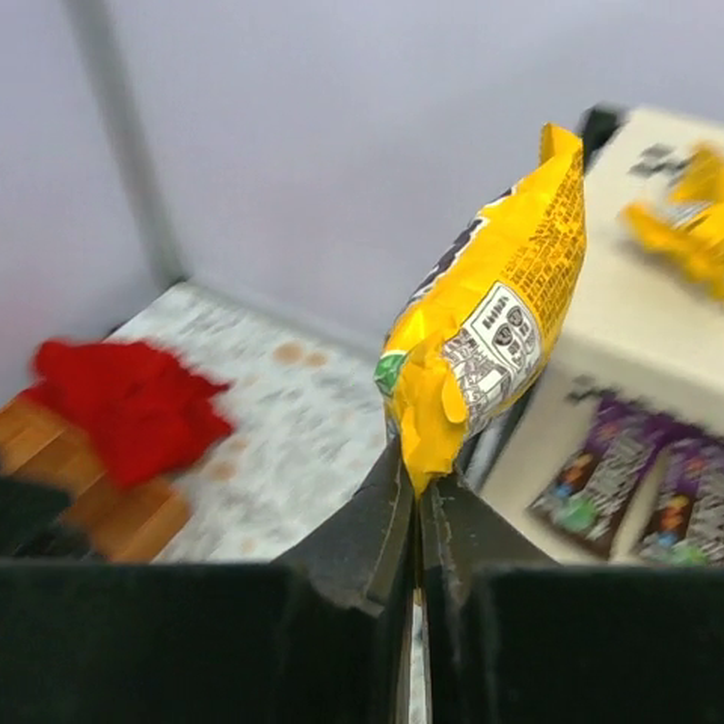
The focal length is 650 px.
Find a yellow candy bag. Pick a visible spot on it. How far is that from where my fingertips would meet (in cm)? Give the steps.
Where the fingertips would meet: pixel (417, 450), depth ≈ 14.9 cm
Yellow candy bag: pixel (469, 340), depth ≈ 12.5 cm
Ahead = object depth - fingertip depth = 12.5 - 14.9 = -2.4 cm
Right of the fingertips ≈ 1.0 cm
Down from the fingertips ≈ -2.4 cm
Straight-line distance = √(ahead² + right² + down²) = √((-2.4)² + 1.0² + (-2.4)²) = 3.5 cm
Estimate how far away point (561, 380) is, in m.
0.548
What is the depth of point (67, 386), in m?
0.774
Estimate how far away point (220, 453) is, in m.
0.766
